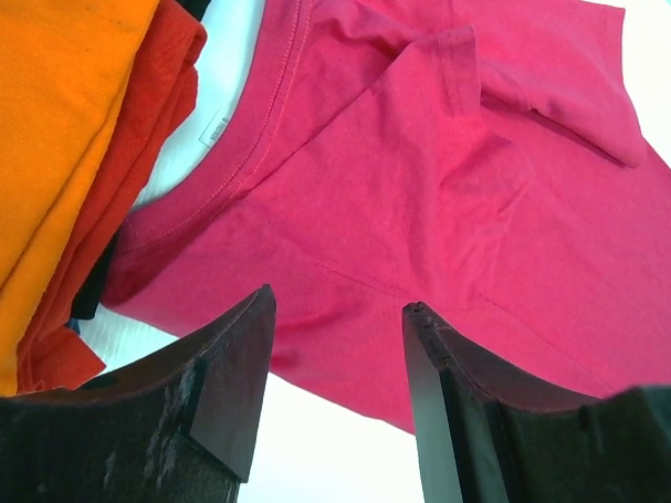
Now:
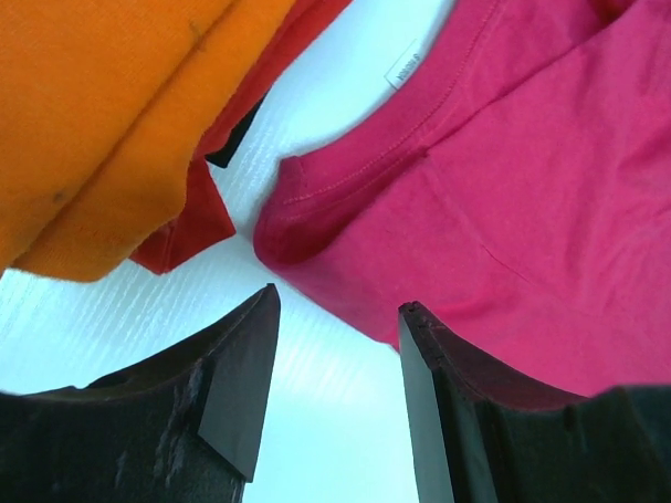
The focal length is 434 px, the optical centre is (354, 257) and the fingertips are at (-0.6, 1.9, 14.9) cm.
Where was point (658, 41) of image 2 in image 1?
[442, 73]
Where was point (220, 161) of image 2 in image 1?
[85, 312]
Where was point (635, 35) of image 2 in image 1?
[414, 73]
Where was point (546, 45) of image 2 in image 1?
[342, 92]
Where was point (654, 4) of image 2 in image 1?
[424, 47]
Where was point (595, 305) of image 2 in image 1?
[456, 300]
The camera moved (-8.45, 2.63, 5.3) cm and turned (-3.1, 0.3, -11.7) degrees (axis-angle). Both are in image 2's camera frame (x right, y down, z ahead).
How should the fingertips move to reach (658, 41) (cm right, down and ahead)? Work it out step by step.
Match in image 1: (442, 73)
Lens distortion: small
Without the rotation = (442, 73) rotated by (3.1, -0.3, 11.7) degrees = (480, 67)
Parallax in x = 480 - 658 = -178 px
Pixels from centre = 480 - 354 = 126 px
Depth = (focal length · move right - pixels from centre · move ahead) / parallax = (434 · (-8.45) - 126 · 5.3) / (-178) = (-3667.3 - 667.8) / (-178) = -4335.1 / (-178) = 24.4 cm
Right of the camera ≈ 17.3 cm
Down from the camera ≈ -12.3 cm
From the fingertips = (right, down, depth) - fingertips = (17.3, -12.3, 24.4) - (-0.6, 1.9, 14.9) = (17.9, -14.2, 9.5) cm
Between the fingers? no
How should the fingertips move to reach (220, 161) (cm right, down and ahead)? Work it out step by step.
Match in image 1: (85, 312)
Lens distortion: small
Without the rotation = (85, 312) rotated by (3.1, -0.3, 11.7) degrees = (79, 233)
Parallax in x = 79 - 220 = -141 px
Pixels from centre = 79 - 354 = -275 px
Depth = (focal length · move right - pixels from centre · move ahead) / parallax = (434 · (-8.45) - (-275) · 5.3) / (-141) = (-3667.3 - (-1457.5)) / (-141) = -2209.8 / (-141) = 15.7 cm
Right of the camera = (x - centre x) · depth / focal length = (220 - 354) · 15.7 / 434 = -4.8 cm
Down from the camera = (y - centre y) · depth / focal length = (161 - 257) · 15.7 / 434 = -3.5 cm
From the fingertips = (right, down, depth) - fingertips = (-4.8, -3.5, 15.7) - (-0.6, 1.9, 14.9) = (-4.2, -5.4, 0.8) cm
Between the fingers? no
